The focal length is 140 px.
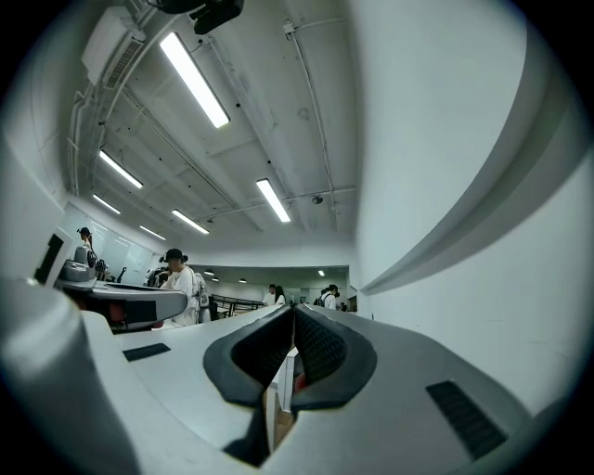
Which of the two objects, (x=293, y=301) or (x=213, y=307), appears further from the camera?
(x=293, y=301)

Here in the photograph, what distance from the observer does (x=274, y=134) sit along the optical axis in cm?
180.6

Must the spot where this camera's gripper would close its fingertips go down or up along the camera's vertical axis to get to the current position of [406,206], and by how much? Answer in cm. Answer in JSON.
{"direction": "up", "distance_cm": 22.6}

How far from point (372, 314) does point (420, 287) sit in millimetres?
1849

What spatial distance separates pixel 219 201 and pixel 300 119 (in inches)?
120.68

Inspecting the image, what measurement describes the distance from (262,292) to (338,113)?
561.1cm

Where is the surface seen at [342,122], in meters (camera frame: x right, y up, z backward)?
(0.594, 1.424, -1.454)

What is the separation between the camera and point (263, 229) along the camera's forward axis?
4.51m

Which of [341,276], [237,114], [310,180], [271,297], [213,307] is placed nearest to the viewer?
[237,114]

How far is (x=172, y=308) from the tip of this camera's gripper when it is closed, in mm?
171

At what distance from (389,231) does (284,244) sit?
3272mm

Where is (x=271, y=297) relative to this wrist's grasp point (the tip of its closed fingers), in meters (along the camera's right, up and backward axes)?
(-0.681, -1.758, -3.733)

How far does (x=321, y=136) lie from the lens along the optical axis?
1.50m

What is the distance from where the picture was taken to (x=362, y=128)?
4.154 ft

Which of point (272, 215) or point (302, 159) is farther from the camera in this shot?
point (272, 215)

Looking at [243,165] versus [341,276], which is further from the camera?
[341,276]

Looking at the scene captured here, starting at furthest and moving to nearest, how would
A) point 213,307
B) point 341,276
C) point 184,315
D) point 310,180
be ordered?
1. point 341,276
2. point 213,307
3. point 310,180
4. point 184,315

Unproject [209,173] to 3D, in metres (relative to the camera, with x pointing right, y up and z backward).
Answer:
(-1.805, 1.284, -2.546)

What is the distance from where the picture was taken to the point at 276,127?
170.5cm

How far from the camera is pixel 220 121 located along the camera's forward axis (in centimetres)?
118.6

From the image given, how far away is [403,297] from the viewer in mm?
1064

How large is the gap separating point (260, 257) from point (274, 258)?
0.47 m

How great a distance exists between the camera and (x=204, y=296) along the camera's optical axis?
4.830 feet

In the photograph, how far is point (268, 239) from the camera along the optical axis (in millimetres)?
4346

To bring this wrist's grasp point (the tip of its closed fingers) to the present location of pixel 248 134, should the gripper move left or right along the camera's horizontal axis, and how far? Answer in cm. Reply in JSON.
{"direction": "left", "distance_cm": 71.9}

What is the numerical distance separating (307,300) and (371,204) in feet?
15.80

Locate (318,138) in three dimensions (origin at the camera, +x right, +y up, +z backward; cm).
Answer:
(34.5, 141.2, -180.7)
